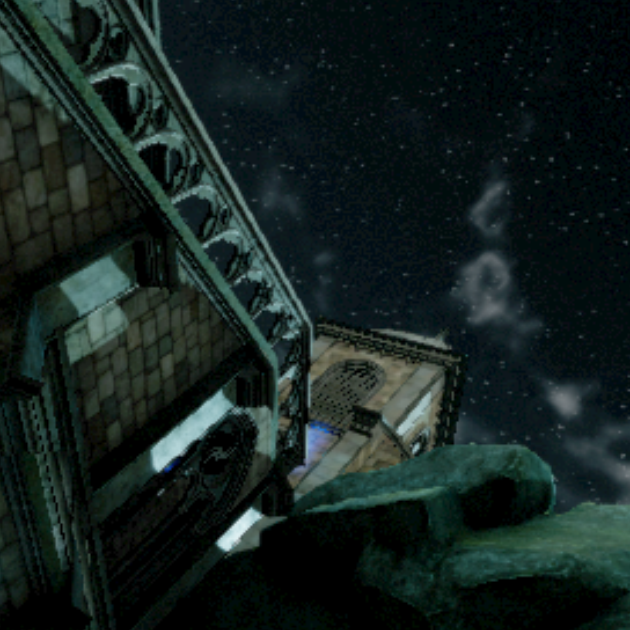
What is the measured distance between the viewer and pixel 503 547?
9882 millimetres

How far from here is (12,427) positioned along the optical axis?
19.9ft

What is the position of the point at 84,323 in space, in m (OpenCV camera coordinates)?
(-2.94, 0.10, 9.15)

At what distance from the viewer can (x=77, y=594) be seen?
8202 mm

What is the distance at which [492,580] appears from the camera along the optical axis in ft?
30.5

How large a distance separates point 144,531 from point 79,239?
31.9 ft

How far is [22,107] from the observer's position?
759 centimetres

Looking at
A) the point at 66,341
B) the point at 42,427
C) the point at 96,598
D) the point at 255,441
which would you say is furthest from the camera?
the point at 255,441

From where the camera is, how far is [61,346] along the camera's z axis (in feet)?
26.9

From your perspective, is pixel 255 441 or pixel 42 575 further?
pixel 255 441

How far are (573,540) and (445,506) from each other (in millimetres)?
1585

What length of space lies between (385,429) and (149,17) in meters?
14.6

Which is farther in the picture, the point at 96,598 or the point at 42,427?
the point at 96,598

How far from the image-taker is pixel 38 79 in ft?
25.3

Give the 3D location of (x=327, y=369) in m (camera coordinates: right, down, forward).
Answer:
(0.30, 2.06, 27.22)

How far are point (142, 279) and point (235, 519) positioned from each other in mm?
6195

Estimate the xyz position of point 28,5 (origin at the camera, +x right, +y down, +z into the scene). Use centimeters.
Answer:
(-277, -294, 720)

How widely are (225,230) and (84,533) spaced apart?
196 inches

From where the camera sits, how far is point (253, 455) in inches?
550

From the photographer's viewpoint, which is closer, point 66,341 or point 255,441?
point 66,341

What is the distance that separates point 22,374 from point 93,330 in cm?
306

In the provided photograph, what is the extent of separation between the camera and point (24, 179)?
7797mm

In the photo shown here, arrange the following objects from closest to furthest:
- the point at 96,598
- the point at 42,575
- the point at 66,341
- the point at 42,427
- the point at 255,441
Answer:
the point at 42,427 → the point at 42,575 → the point at 66,341 → the point at 96,598 → the point at 255,441
